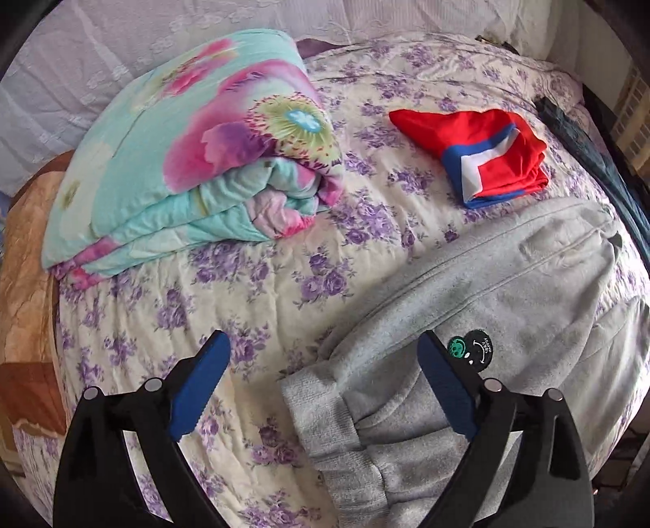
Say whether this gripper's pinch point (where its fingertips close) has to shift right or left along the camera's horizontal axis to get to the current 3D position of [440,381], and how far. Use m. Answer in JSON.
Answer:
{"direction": "right", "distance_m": 0.046}

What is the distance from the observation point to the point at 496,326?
198mm

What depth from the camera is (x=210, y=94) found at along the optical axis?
20.7 centimetres

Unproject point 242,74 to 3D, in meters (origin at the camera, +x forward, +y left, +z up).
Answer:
(0.219, 0.095, 0.227)

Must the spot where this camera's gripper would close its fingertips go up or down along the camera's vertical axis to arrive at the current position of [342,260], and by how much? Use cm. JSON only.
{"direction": "up", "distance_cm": 4.0}

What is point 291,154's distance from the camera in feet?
0.62

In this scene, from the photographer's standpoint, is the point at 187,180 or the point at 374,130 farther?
the point at 374,130

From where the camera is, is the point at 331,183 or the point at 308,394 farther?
the point at 331,183

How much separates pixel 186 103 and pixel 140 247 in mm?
170

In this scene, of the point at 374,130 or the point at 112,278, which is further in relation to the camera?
the point at 374,130

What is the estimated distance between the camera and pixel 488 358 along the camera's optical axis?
0.18 metres

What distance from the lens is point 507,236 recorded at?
0.818 feet

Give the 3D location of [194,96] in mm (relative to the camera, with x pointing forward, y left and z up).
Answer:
(209, 148, 195)

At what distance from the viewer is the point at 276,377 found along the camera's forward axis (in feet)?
0.65

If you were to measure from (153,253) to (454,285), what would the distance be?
12.60 inches

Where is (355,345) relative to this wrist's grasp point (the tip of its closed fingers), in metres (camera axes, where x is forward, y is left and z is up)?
(0.066, -0.027, -0.030)

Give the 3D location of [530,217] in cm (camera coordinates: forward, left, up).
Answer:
(25.7, -29.3, 6.9)

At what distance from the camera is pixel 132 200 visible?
18.4 cm

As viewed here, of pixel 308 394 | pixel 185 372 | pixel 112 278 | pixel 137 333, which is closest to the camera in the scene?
pixel 185 372

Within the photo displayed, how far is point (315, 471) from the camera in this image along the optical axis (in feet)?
0.53

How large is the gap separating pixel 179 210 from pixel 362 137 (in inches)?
10.36

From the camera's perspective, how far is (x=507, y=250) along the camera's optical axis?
0.24 meters

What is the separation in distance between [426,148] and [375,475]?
0.37 meters

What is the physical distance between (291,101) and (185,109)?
119mm

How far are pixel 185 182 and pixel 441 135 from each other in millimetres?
311

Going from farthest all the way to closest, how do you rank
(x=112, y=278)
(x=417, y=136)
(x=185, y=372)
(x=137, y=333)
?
(x=417, y=136)
(x=112, y=278)
(x=137, y=333)
(x=185, y=372)

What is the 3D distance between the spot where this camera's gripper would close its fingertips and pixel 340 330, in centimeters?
8.2
